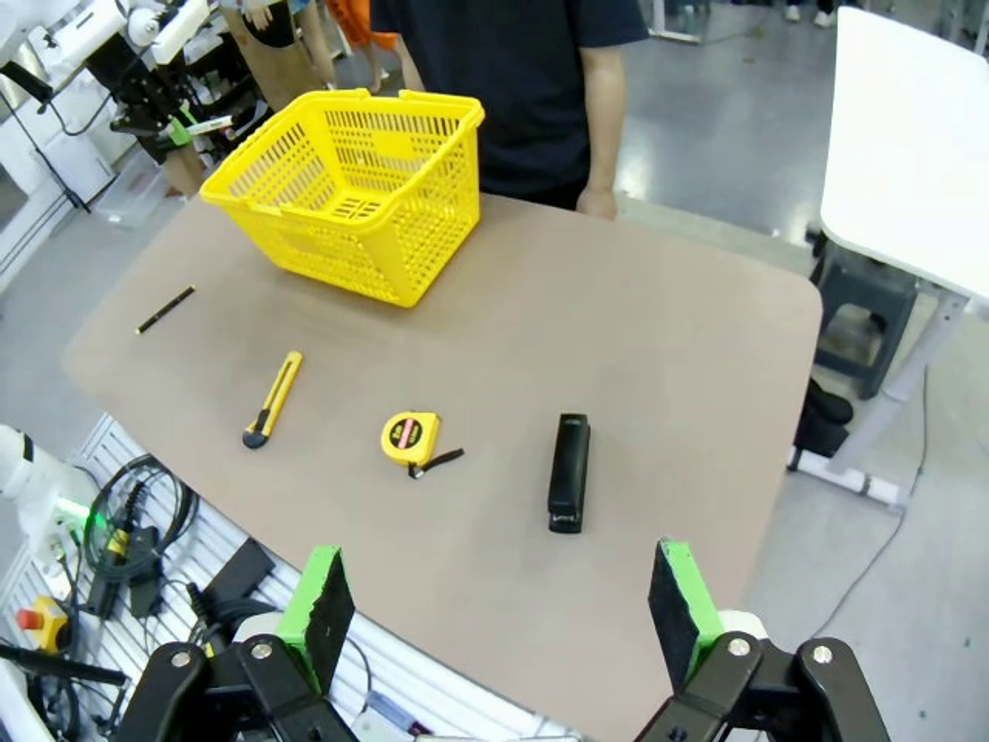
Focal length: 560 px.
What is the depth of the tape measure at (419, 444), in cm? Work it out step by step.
Real size ≈ 7.1 cm
Opposite edges: (398, 414), (433, 465)
Apparent size = sqrt((433 - 398)^2 + (465 - 414)^2) = 62 px
Distance = focal length * real size / apparent size = 560 * 7.1 / 62 = 64.1 cm
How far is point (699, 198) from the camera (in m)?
2.05
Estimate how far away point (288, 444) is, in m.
0.66
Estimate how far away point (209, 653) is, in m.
0.62
